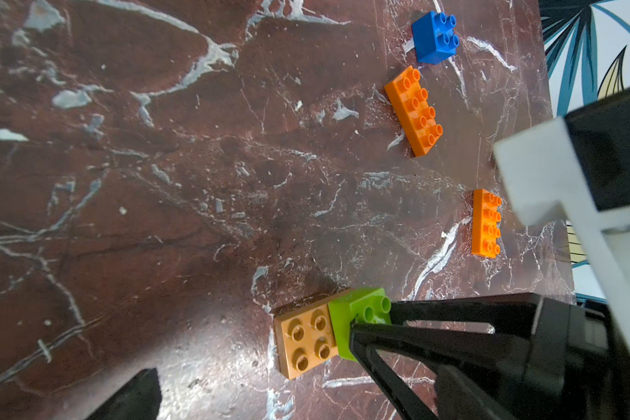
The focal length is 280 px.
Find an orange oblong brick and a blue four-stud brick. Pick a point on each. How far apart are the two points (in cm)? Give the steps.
Orange oblong brick: pixel (406, 93), depth ≈ 23.1 cm
Blue four-stud brick: pixel (434, 37), depth ≈ 24.2 cm
Offset across the image ≈ 5.7 cm
Depth offset = 24.2 - 23.1 = 1.1 cm
Distance = √(offset across the image² + depth offset²) = √(5.7² + 1.1²) = 5.8 cm
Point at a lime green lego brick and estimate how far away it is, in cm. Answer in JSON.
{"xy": [363, 306], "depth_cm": 16.0}
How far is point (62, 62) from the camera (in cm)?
12.0
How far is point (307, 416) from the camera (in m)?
0.18
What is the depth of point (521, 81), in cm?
39.3
